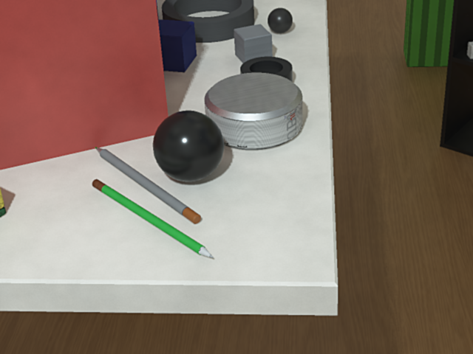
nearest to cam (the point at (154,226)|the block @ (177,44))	point at (154,226)
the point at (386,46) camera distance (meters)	2.883
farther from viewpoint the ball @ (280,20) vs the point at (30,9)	ball @ (280,20)
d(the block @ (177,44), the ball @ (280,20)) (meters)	0.130
